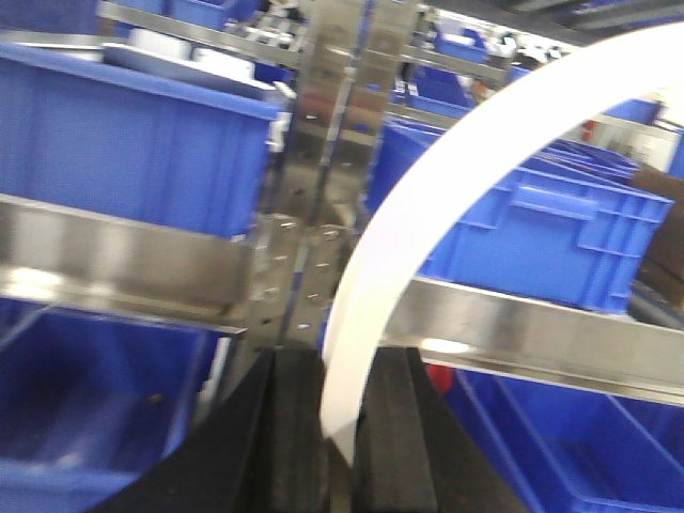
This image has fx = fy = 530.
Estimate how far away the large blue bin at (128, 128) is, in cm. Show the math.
True span ≈ 14.1 cm
Opposite edges: (111, 214), (140, 72)
Apparent span = √((140 − 111)² + (214 − 72)²) = 145 px
Distance = focal length × true span ÷ apparent span = 530 × 14.1 ÷ 145 = 51.5 cm
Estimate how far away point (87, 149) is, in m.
0.54
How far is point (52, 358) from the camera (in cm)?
106.4
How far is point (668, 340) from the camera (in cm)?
69.9
